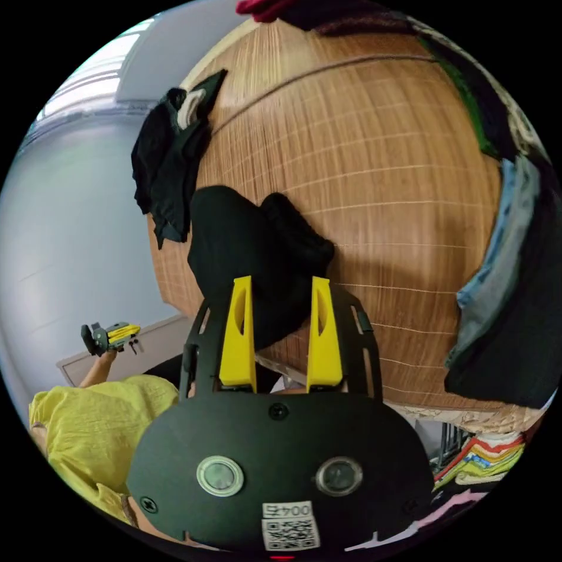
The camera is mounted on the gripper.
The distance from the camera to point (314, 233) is 24.7 centimetres.
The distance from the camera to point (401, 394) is 20.3 centimetres.
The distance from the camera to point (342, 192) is 21.0 centimetres.
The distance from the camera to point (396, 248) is 18.5 centimetres.
